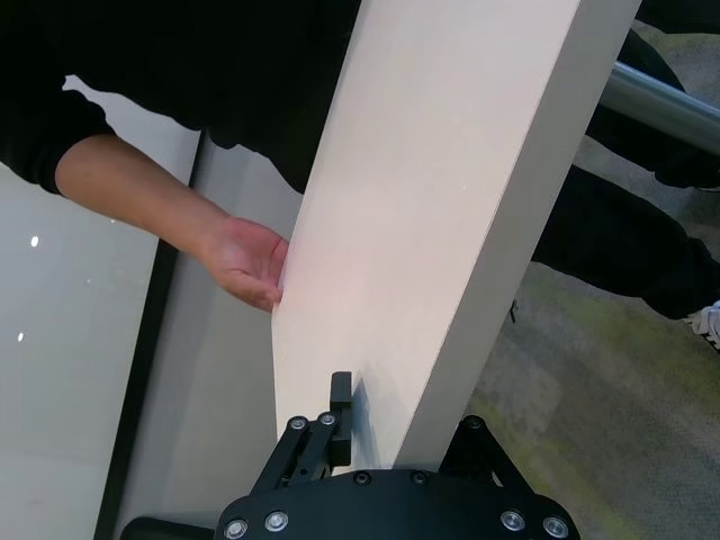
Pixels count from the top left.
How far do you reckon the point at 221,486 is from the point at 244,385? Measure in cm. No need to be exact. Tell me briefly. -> Taking depth into account, the point at 221,486 and the point at 244,385 are 41 cm apart.
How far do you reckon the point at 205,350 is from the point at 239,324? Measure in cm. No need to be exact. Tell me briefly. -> Taking depth into account, the point at 205,350 and the point at 239,324 are 13 cm apart.
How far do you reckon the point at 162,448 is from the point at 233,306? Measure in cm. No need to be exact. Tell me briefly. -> Taking depth into account, the point at 162,448 and the point at 233,306 are 54 cm apart.
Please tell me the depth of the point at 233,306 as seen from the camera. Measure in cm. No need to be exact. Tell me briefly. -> The distance from the camera to the point at 233,306 is 129 cm.
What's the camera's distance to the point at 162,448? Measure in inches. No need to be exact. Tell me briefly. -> Along the camera's viewing axis, the point at 162,448 is 55 in out.
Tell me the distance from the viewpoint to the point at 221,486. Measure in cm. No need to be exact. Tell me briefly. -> Relative to the camera, the point at 221,486 sits at a depth of 150 cm.
